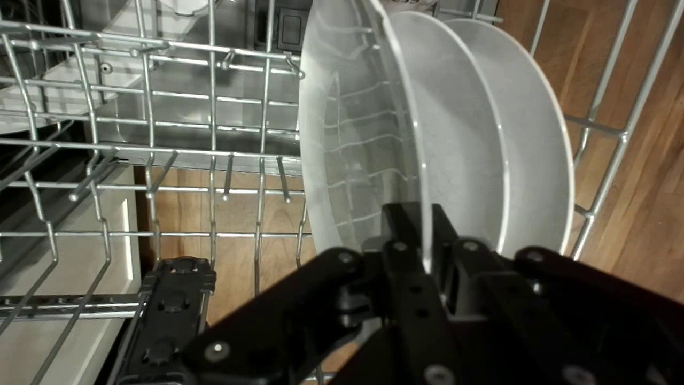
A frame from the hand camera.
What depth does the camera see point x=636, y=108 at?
Roughly 22.2 cm
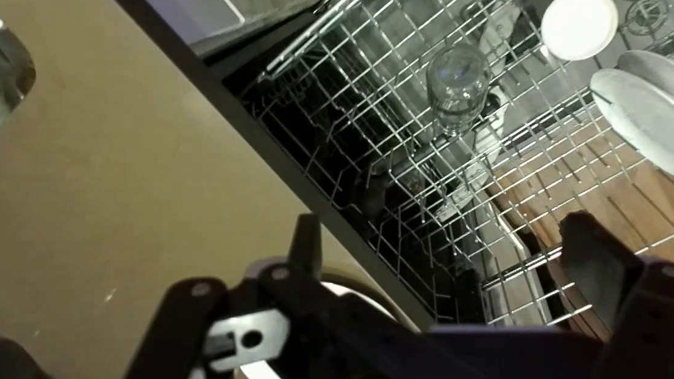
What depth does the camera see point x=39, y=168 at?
Roughly 45.8 cm
